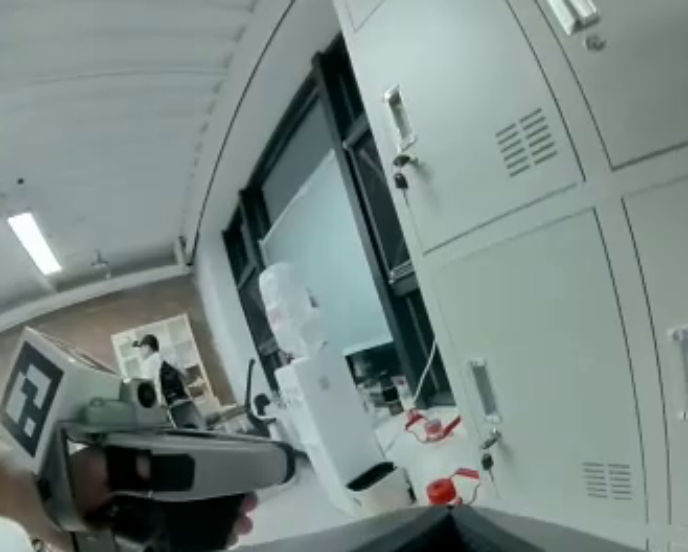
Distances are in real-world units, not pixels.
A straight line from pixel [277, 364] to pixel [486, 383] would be 135.2 inches long.
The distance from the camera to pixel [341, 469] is 54.1 inches.
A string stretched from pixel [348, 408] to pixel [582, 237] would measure 56.5 inches.
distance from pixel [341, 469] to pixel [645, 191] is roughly 61.9 inches
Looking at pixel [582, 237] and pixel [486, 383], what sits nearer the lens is pixel [582, 237].
